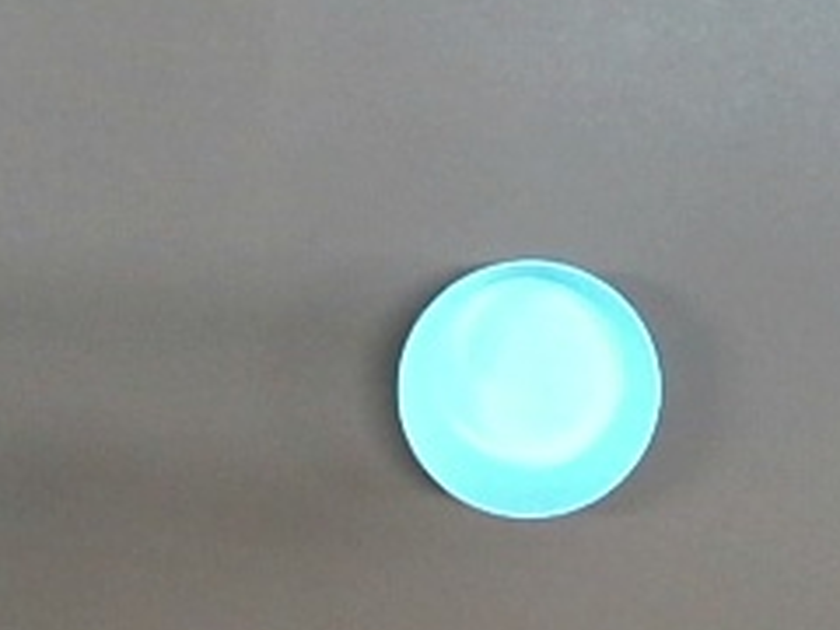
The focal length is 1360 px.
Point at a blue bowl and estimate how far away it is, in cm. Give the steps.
Location: (533, 365)
Edge pixels: (400, 388), (659, 388)
Size in the image = 659 - 400 = 259 px
Actual size ≈ 12.1 cm
Depth = focal length × actual size / size in the image = 1360 × 12.1 / 259 = 63.5 cm
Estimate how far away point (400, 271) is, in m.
0.656
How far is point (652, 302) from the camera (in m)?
0.656
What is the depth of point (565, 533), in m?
0.672
